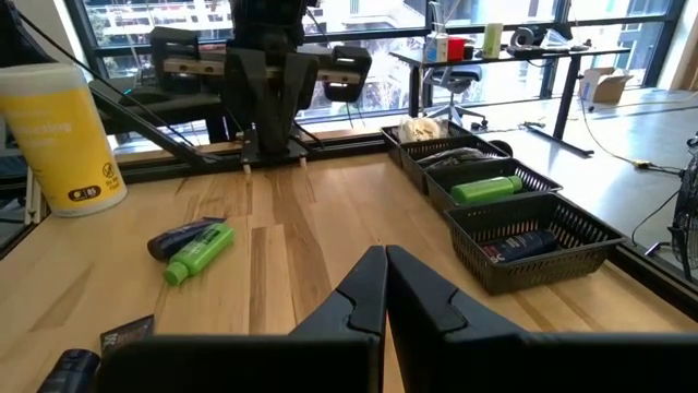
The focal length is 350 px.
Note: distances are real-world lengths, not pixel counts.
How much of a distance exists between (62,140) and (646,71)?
228.62 inches

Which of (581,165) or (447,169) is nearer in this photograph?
(447,169)

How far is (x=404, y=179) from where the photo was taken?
2.047ft

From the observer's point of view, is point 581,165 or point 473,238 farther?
point 581,165

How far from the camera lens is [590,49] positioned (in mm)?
2566

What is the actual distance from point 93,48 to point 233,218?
350.3 cm

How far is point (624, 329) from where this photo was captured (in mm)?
324

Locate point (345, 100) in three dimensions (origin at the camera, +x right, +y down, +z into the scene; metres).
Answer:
(-0.012, -0.098, 0.364)

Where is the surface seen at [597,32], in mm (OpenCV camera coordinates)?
(2748, -1873, 4009)

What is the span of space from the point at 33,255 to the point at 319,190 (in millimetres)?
394

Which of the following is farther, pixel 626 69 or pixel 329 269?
pixel 626 69

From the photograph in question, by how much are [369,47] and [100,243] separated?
3.33m

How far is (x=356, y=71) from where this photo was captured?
1.116 feet

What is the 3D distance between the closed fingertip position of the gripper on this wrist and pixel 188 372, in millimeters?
79

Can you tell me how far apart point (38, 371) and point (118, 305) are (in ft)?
0.26

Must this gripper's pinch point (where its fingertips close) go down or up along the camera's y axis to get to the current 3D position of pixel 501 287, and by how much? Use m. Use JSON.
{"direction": "down", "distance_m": 0.074}

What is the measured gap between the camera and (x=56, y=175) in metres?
0.51

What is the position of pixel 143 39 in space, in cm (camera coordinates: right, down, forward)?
(-186.6, -136.6, 306.9)

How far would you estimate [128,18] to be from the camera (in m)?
2.99

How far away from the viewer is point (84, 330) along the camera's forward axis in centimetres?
34.4

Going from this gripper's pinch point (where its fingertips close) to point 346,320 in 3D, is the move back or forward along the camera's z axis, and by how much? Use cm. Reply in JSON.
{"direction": "back", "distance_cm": 4.7}

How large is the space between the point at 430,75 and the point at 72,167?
325.0 cm

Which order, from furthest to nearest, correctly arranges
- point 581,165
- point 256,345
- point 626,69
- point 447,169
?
point 626,69
point 581,165
point 447,169
point 256,345

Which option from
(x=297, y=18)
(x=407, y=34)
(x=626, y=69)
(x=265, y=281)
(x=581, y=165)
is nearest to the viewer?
(x=297, y=18)

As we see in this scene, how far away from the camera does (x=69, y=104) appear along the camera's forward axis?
0.49 meters

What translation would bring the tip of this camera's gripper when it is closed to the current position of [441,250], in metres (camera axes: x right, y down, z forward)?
(0.094, 0.049, 0.329)

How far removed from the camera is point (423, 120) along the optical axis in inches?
26.76
